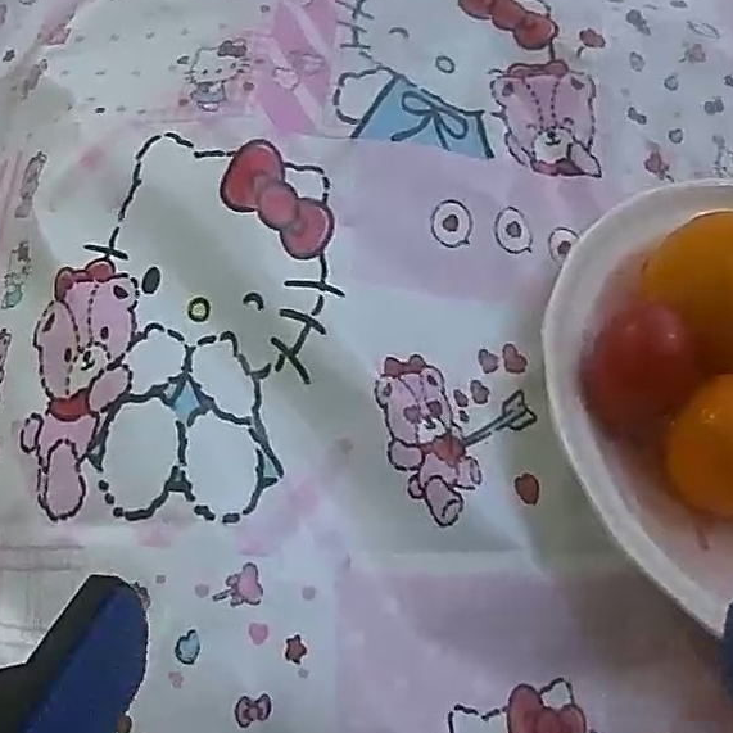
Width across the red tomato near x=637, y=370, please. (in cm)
4.0 centimetres

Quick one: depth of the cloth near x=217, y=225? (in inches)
9.7 inches

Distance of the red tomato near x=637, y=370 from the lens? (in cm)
22.9 centimetres

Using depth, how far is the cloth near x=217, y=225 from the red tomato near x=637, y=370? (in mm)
139 millimetres

